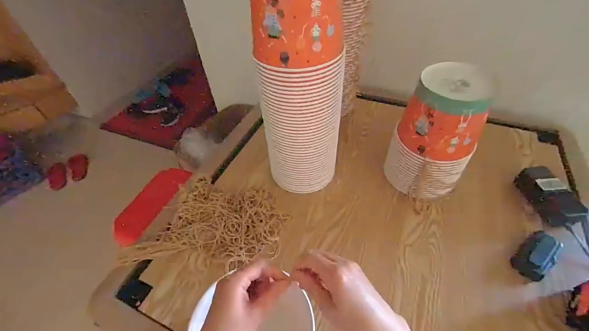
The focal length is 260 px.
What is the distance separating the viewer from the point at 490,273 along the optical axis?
487mm

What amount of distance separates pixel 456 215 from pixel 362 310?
1.397ft

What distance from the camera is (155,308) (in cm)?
47.9

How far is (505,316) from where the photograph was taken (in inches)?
17.49

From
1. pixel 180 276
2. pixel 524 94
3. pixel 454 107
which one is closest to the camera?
pixel 454 107

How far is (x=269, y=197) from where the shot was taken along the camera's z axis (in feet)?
2.027

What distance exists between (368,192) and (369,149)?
146 millimetres

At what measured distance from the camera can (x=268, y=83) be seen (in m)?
0.461

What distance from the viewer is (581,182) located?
2.041 ft

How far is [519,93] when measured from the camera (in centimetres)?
80.4

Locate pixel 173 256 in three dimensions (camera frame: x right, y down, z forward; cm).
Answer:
(-24.4, 18.2, 53.2)

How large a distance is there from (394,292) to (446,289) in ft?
0.307

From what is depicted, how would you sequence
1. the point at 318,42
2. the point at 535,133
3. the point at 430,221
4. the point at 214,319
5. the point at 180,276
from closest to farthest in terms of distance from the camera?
the point at 214,319
the point at 318,42
the point at 180,276
the point at 430,221
the point at 535,133

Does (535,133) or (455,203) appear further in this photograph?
(535,133)

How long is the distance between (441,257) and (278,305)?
32.9 cm

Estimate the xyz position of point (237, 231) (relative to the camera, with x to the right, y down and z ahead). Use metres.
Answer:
(-0.117, 0.136, 0.543)

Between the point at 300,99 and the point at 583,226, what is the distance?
62.3cm

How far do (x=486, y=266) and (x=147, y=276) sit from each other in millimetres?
643

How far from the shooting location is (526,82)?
0.789m

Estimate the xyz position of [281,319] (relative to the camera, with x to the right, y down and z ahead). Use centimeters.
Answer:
(-2.1, 25.7, 44.0)

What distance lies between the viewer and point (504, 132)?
2.122 ft

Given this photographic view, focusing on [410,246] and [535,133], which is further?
[535,133]

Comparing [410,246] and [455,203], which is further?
[455,203]
